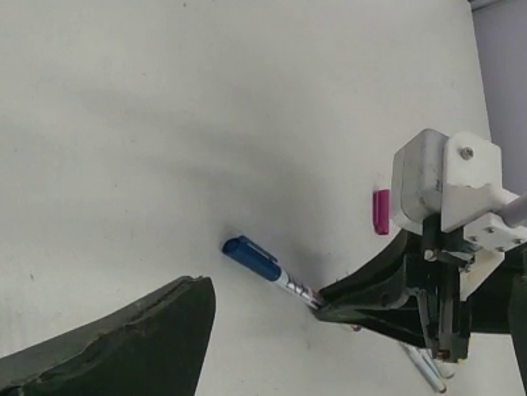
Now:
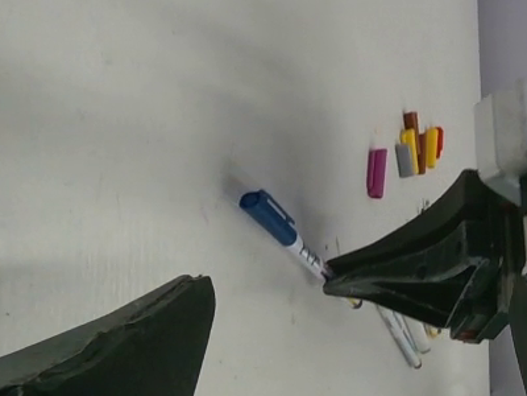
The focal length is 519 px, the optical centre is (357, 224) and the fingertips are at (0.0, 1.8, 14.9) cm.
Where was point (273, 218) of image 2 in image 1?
[256, 258]
